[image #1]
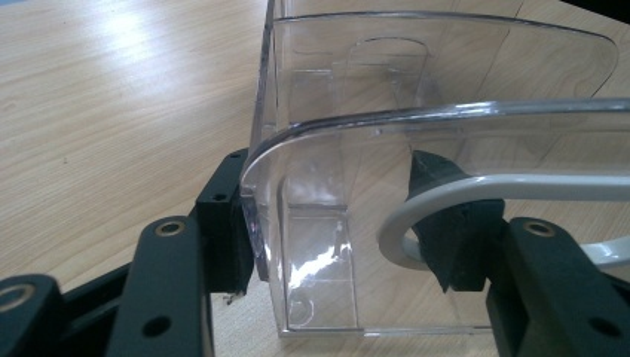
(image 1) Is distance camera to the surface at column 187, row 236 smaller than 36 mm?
no

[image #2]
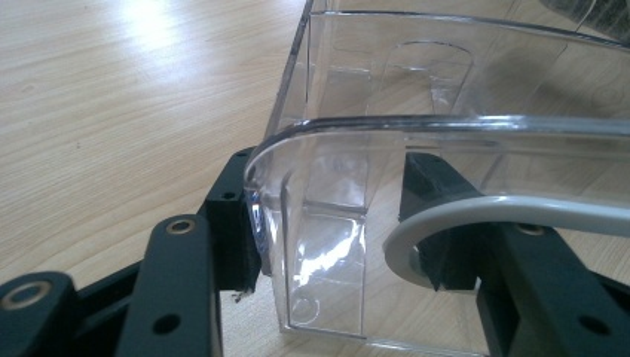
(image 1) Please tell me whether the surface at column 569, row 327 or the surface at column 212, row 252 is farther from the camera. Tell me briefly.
The surface at column 212, row 252.

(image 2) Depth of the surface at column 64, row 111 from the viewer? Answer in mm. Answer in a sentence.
Its depth is about 252 mm.

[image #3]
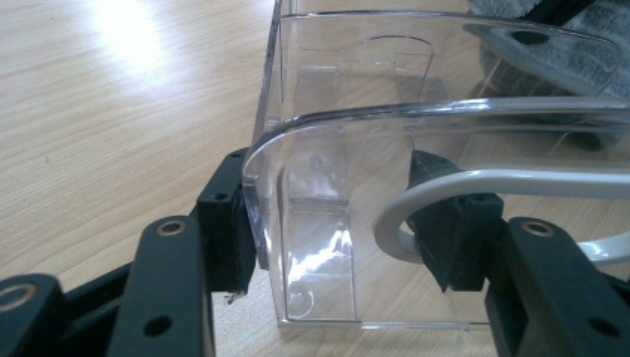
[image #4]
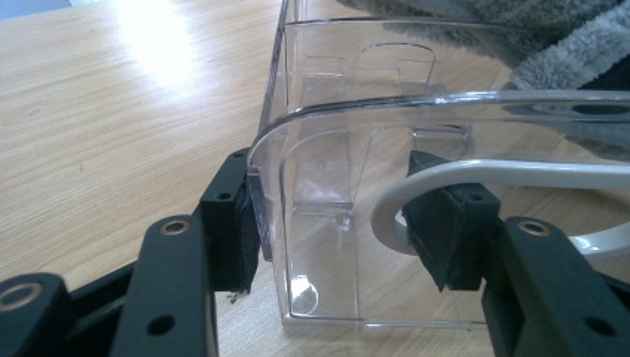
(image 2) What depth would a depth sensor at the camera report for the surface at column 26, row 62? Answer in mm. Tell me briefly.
Estimated at 287 mm.

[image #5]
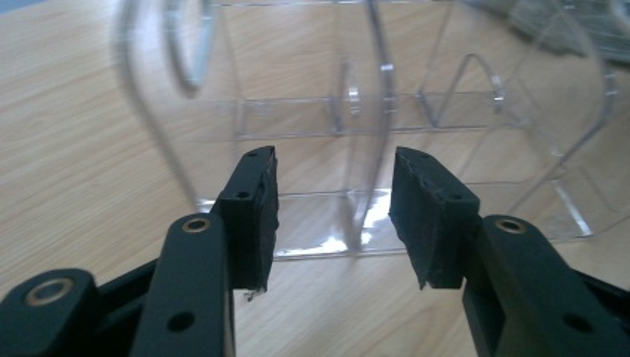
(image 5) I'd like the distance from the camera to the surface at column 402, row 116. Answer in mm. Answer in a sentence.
The depth is 273 mm.

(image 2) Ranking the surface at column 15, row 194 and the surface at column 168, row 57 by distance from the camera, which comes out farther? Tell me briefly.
The surface at column 168, row 57, I'd say.

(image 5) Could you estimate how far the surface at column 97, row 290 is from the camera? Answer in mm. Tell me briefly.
About 61 mm.

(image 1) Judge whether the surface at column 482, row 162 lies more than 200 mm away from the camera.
no

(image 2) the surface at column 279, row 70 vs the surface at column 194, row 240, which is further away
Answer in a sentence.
The surface at column 279, row 70 is the more distant one.

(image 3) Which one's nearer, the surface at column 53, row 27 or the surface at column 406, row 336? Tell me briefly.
The surface at column 406, row 336, I think.

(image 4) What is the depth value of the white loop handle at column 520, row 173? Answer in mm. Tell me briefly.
Roughly 80 mm from the viewpoint.

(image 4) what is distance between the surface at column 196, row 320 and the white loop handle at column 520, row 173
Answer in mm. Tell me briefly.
Somewhere around 79 mm.

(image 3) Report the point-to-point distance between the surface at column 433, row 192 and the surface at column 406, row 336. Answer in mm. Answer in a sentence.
The distance is about 121 mm.

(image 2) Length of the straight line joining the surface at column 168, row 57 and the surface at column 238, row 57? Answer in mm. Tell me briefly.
Estimated: 65 mm.

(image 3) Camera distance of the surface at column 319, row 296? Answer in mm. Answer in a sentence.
The surface at column 319, row 296 sits about 178 mm away.

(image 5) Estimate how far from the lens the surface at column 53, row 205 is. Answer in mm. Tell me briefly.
Estimated at 219 mm.

